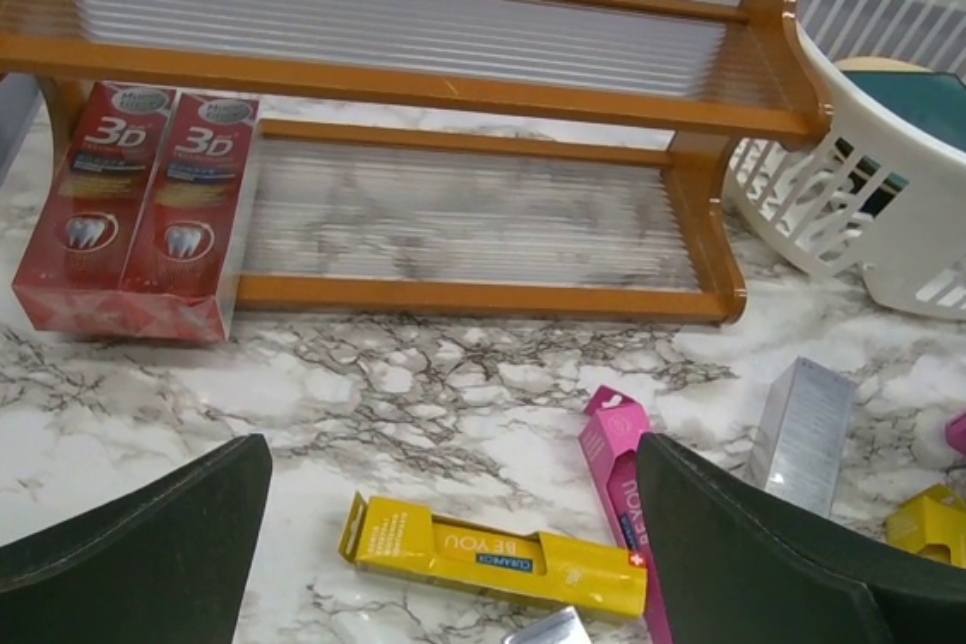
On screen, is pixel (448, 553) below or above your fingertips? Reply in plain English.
Pixel (448, 553) appears below the fingertips in the image.

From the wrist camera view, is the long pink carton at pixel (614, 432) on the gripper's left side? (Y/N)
N.

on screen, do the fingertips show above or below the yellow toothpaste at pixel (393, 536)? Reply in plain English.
The fingertips appear above the yellow toothpaste at pixel (393, 536) in the shot.

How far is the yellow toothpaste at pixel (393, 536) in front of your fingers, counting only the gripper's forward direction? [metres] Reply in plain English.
Along where the gripper points, the separation between its tips and the yellow toothpaste at pixel (393, 536) is 0.078 m.

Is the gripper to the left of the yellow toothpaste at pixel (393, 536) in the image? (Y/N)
N.

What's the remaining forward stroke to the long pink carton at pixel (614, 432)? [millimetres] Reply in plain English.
The approach depth from the fingertips to the long pink carton at pixel (614, 432) is about 152 mm.

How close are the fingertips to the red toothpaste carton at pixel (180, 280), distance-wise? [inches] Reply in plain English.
Measured from the fingertips, the red toothpaste carton at pixel (180, 280) is 11.7 in away.

